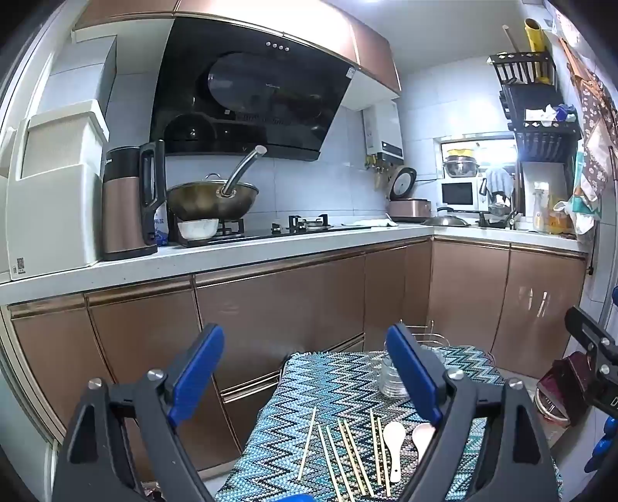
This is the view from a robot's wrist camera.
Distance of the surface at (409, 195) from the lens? About 1.748 m
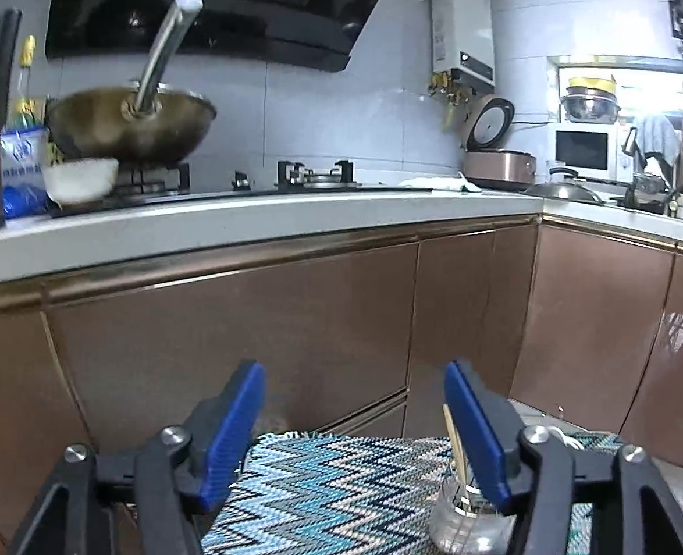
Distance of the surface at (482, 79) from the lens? About 1.326 m
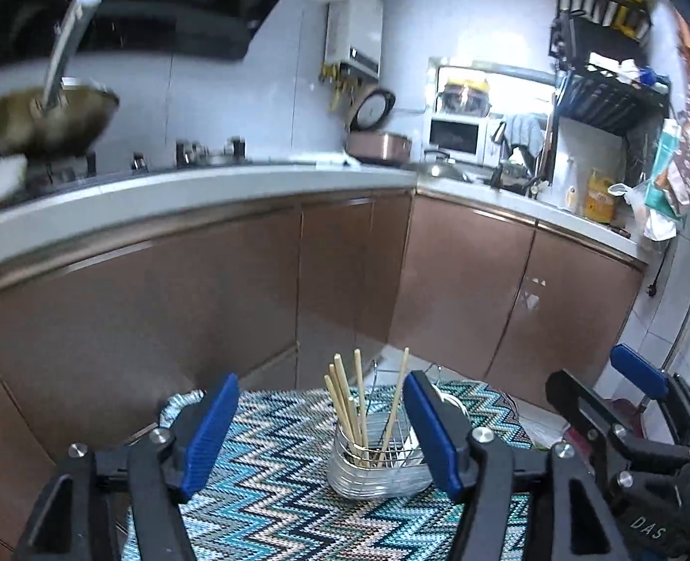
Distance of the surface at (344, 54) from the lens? About 1.116 m
